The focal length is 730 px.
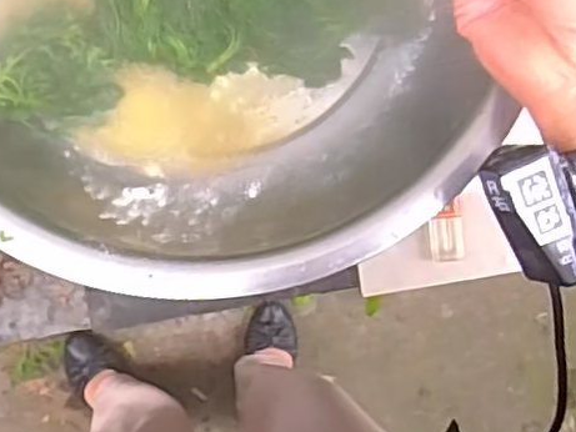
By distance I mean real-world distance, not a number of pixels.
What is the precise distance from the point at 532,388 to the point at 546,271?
117.3 cm

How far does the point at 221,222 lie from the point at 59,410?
999 mm

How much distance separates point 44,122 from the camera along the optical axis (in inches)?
19.52

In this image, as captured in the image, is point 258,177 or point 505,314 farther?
point 505,314

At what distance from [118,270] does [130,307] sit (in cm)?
13.5

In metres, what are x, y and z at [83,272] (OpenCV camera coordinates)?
(-0.112, 0.030, 0.404)

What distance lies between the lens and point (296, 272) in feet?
1.36

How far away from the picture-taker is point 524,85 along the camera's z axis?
1.161 feet

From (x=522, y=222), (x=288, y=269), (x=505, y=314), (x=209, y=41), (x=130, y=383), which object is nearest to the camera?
(x=522, y=222)

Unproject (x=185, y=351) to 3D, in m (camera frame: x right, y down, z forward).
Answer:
(-0.187, 0.244, 1.362)

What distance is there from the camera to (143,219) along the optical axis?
0.48 m

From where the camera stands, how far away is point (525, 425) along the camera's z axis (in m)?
1.45

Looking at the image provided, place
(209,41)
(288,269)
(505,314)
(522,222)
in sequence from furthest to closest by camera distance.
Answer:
(505,314) > (209,41) > (288,269) > (522,222)

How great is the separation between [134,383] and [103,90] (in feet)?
2.82

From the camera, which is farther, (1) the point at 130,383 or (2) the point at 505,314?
(2) the point at 505,314

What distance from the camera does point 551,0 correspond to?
13.23 inches

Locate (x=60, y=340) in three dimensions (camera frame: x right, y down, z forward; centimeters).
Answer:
(-40.2, 21.6, 131.5)

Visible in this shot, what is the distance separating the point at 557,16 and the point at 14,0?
364mm

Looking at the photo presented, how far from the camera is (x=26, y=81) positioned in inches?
18.48

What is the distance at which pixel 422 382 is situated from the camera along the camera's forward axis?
1423mm

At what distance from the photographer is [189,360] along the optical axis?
1366 mm

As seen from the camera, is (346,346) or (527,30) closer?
(527,30)

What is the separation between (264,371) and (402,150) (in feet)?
2.56
